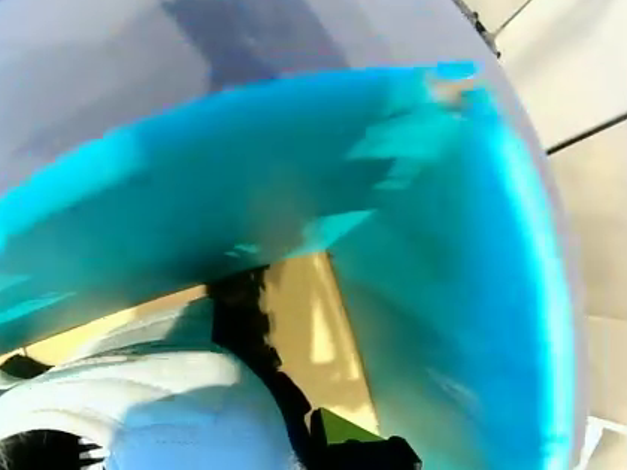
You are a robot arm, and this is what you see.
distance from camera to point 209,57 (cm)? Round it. About 20 centimeters.
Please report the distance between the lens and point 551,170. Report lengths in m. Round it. About 0.23 meters.
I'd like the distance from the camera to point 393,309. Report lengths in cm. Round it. About 11 centimeters.
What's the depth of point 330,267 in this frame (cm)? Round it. About 17 centimeters.
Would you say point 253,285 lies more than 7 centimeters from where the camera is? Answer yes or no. Yes.
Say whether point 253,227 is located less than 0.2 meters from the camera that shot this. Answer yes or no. Yes.
